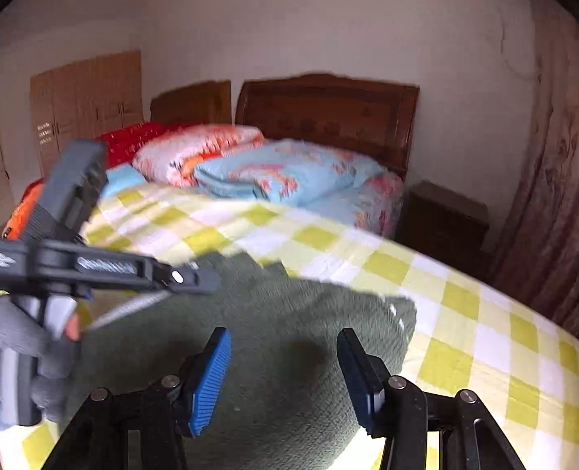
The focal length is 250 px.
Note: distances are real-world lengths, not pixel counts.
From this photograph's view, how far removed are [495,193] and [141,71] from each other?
4657mm

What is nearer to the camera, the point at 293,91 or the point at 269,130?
the point at 293,91

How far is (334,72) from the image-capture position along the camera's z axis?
1497 millimetres

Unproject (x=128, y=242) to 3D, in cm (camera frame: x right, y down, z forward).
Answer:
(-25.3, 0.4, 34.1)

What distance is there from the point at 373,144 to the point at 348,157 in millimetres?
346

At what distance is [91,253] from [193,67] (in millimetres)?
3083

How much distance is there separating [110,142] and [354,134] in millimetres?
2092

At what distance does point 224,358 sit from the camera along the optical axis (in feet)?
0.322

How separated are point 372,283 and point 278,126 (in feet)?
5.921

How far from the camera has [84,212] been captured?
0.482 ft

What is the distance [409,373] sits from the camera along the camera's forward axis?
181 millimetres

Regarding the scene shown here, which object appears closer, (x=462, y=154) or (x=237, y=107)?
(x=462, y=154)

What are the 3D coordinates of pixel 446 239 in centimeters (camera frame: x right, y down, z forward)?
(83.4, 0.0, 115.3)

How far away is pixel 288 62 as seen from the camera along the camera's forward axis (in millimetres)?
1656

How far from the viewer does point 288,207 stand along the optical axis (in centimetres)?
46.0

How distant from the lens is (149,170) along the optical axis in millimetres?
1109

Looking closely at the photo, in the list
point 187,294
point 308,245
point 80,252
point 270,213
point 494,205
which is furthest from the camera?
point 494,205

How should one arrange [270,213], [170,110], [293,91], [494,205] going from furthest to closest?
[170,110], [293,91], [494,205], [270,213]

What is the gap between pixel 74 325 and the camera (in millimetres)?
120

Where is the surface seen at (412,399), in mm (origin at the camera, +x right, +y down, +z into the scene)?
(37, 48, 57)

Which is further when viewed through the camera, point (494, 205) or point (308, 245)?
point (494, 205)

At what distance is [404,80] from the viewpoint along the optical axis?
1.249 meters

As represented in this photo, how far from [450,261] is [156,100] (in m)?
3.760
